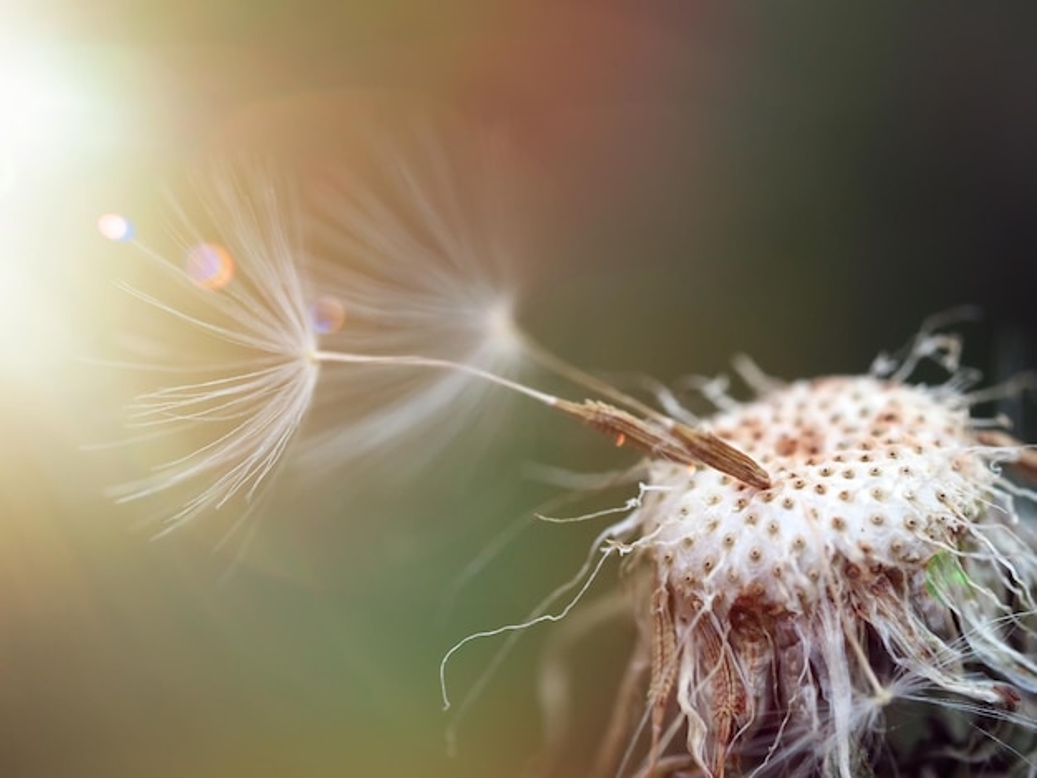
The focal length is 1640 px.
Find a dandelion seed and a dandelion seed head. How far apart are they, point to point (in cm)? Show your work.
Dandelion seed: at (347, 333), depth ≈ 4.6 cm
Dandelion seed head: at (820, 495), depth ≈ 3.2 cm
Offset across the image ≈ 1.1 cm
Depth offset = 4.6 − 3.2 = 1.4 cm
Distance = √(offset across the image² + depth offset²) = √(1.1² + 1.4²) = 1.8 cm
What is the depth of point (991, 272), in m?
0.061
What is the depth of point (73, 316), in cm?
4.4
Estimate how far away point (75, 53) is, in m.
0.047
